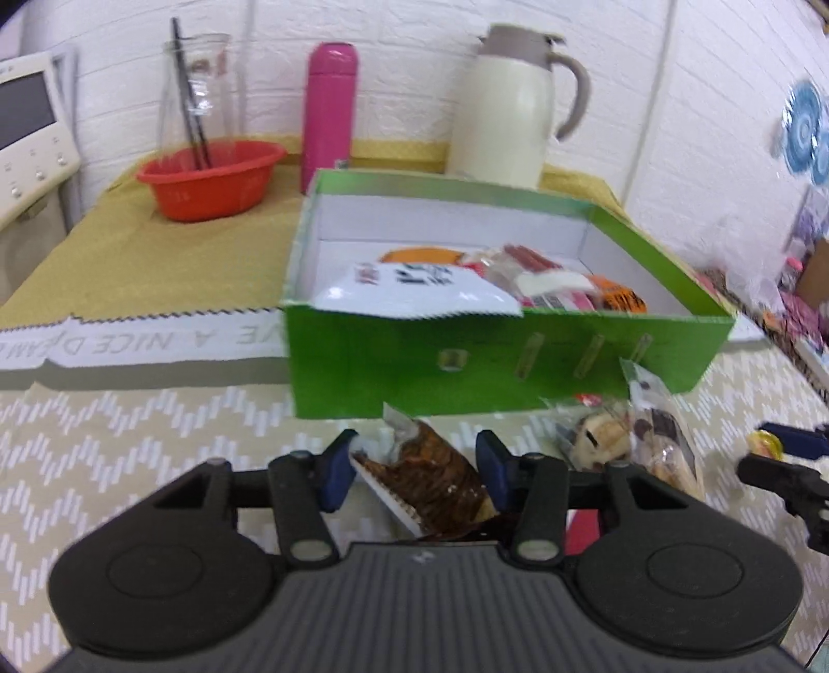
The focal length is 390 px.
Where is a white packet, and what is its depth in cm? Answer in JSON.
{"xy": [372, 288], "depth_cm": 15.2}
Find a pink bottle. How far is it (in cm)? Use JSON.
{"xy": [332, 64], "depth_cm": 35.0}
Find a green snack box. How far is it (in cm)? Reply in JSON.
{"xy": [349, 363], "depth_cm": 16.6}
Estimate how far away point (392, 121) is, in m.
0.490
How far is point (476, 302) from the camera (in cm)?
15.4
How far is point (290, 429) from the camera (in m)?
0.180
